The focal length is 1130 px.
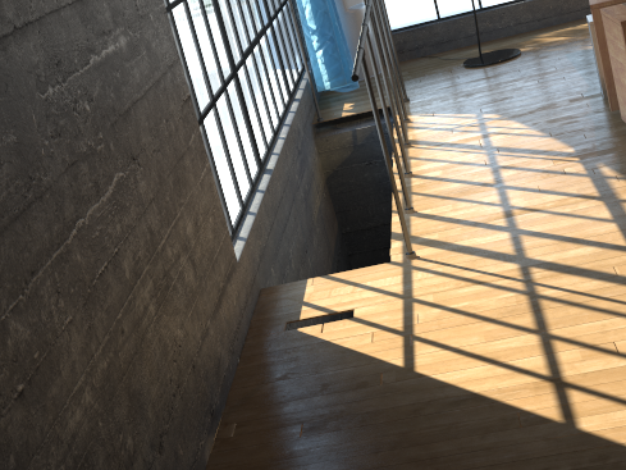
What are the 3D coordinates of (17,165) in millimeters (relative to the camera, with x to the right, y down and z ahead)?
(-611, -142, 2299)

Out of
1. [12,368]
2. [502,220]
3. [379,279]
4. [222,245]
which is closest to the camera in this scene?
[12,368]

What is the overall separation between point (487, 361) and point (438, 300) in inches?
21.6

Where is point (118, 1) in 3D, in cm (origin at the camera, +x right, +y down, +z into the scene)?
(-58, -69, 329)

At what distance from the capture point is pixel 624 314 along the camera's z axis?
347 centimetres

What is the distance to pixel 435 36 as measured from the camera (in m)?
8.13

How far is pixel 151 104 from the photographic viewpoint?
3421mm

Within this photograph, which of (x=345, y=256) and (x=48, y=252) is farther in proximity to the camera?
(x=345, y=256)

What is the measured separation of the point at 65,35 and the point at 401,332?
1560 millimetres

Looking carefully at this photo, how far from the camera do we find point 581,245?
4067 mm

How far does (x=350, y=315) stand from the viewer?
687cm

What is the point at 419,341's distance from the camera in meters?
3.65

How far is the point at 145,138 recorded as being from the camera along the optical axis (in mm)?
3275

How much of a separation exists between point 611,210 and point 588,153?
79 cm

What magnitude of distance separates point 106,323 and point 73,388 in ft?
0.99

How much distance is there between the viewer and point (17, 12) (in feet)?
8.09

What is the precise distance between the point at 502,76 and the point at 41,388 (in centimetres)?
518

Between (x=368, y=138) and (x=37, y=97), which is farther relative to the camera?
(x=368, y=138)

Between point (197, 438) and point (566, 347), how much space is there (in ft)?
3.60

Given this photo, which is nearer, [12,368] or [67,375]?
[12,368]

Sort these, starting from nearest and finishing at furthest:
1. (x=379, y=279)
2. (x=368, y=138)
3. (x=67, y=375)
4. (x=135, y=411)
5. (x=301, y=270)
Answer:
(x=67, y=375) < (x=135, y=411) < (x=379, y=279) < (x=301, y=270) < (x=368, y=138)

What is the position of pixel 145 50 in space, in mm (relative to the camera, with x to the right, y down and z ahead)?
(-524, -575, 3476)

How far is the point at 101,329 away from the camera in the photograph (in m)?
2.60
